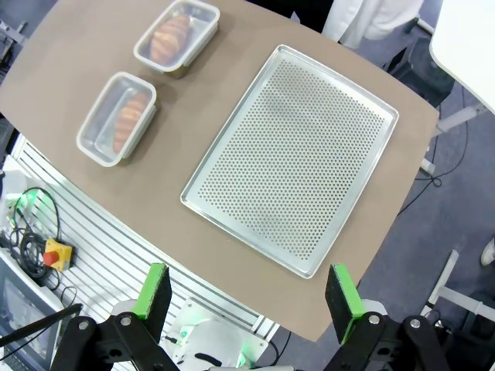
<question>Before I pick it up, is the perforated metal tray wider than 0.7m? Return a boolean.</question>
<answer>false</answer>
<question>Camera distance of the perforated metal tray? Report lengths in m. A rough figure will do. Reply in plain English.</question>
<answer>Seen from the camera, the perforated metal tray lies at a depth of 0.55m.</answer>
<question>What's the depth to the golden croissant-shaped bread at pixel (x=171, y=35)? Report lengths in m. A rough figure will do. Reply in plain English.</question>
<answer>Seen from the camera, the golden croissant-shaped bread at pixel (x=171, y=35) lies at a depth of 0.58m.</answer>
